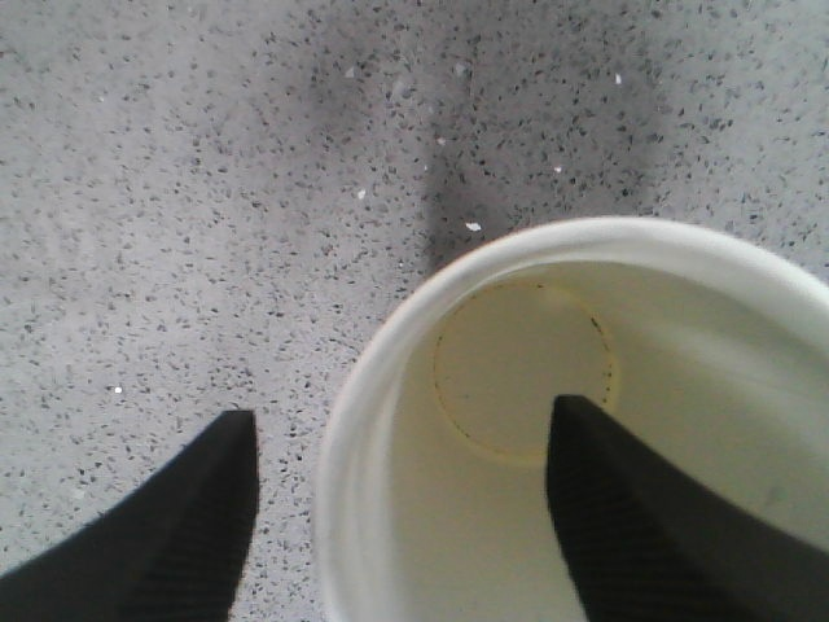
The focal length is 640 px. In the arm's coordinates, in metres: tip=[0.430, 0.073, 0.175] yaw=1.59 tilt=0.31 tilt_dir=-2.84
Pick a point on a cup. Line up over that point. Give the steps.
Cup: at (683, 327)
Going straight down, the gripper lands at: (407, 419)
Error right in the picture ≈ 0.061 m
Error up in the picture ≈ 0.019 m
Picture right, in the arm's axes = (cos(yaw), sin(yaw)) = (cos(1.59), sin(1.59)) = (-0.019, 1.000)
Picture up, in the arm's axes = (-sin(yaw), cos(yaw)) = (-1.000, -0.019)
Move = error right · picture right + error up · picture up = 0.061 · (-0.019, 1.000) + 0.019 · (-1.000, -0.019) = (-0.020, 0.061) m
Target = tip + move = (0.430, 0.073) + (-0.020, 0.061) = (0.410, 0.134) m
Distance to move = √((-0.020)² + 0.061²) = 0.064 m
Lined up before the move (within 0.02 m)? 0.064 ≥ 0.02, so no
